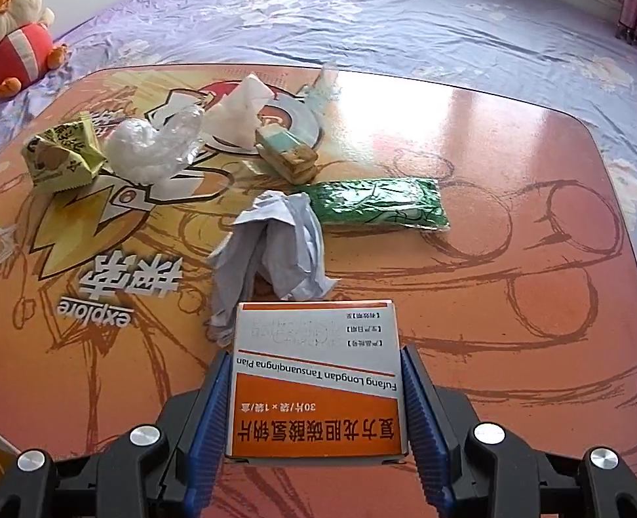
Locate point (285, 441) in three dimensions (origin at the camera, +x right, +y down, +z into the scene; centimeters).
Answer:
(-0.9, 4.7, 9.7)

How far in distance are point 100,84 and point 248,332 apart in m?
0.415

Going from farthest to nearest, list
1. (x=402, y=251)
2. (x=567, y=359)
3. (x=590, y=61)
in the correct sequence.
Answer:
(x=590, y=61) > (x=402, y=251) > (x=567, y=359)

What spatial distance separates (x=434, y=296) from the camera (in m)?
0.198

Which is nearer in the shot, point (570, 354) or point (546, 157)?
point (570, 354)

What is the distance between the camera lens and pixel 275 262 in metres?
0.166

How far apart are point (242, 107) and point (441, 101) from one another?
0.168 meters

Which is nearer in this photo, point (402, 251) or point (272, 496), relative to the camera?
point (272, 496)

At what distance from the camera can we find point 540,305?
0.626 ft

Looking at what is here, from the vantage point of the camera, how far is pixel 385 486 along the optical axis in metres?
0.144

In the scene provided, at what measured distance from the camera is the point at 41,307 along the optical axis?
0.660 feet

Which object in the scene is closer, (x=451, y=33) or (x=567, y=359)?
(x=567, y=359)

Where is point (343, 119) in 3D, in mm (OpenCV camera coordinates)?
(19, -108, 299)

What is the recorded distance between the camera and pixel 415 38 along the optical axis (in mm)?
943

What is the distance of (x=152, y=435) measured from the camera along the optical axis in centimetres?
7.2

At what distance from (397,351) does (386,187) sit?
5.60 inches

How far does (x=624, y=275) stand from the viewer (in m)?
0.198

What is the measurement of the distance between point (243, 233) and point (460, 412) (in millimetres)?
114

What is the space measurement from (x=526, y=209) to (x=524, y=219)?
11mm

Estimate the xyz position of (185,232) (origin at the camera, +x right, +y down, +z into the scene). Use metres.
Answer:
(-0.080, -0.016, 0.231)

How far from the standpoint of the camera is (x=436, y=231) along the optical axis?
0.224 metres

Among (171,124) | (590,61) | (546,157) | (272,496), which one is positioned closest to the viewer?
(272,496)

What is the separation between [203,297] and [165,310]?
0.022 metres
